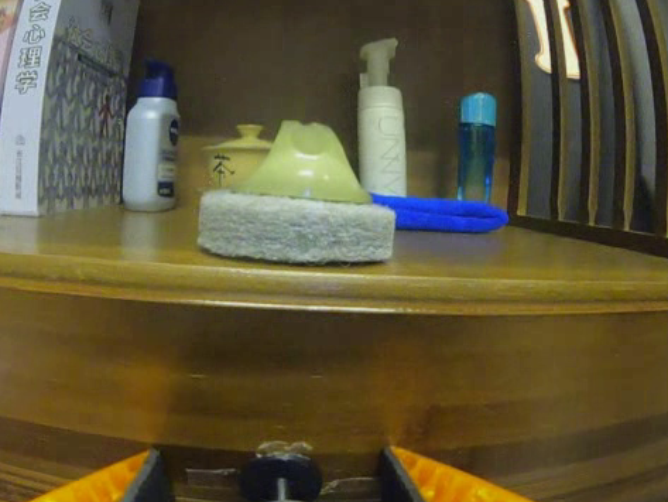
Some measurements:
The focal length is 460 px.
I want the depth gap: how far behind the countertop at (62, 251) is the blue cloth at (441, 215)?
About 19.9 cm
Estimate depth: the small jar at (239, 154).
About 35.6 cm
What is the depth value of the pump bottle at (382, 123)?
About 40.6 cm
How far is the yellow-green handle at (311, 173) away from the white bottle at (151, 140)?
About 21.9 cm
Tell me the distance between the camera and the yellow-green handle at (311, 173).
About 16.9 cm
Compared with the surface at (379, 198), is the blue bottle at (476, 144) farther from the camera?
Yep
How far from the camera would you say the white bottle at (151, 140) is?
About 33.1 cm
